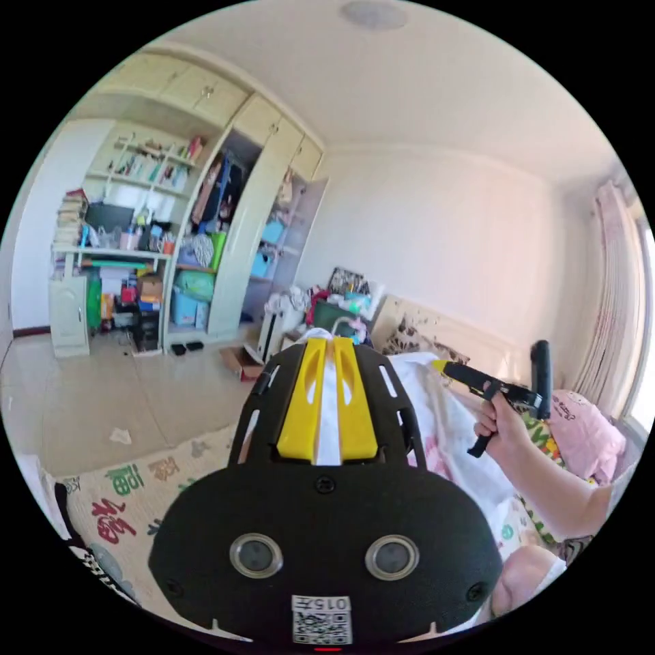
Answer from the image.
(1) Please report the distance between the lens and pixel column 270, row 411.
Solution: The photo places pixel column 270, row 411 at a depth of 7.3 centimeters.
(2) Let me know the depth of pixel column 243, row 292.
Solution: The camera sees pixel column 243, row 292 at a depth of 202.1 centimeters.
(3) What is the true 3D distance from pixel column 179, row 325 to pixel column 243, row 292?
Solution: The actual distance between pixel column 179, row 325 and pixel column 243, row 292 is close to 81.4 centimeters.
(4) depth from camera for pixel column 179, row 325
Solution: The range from the camera to pixel column 179, row 325 is 163.8 centimeters.
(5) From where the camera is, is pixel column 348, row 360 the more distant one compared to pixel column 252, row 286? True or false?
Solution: false
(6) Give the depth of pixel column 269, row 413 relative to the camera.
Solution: Pixel column 269, row 413 has a depth from the camera of 7.2 centimeters.
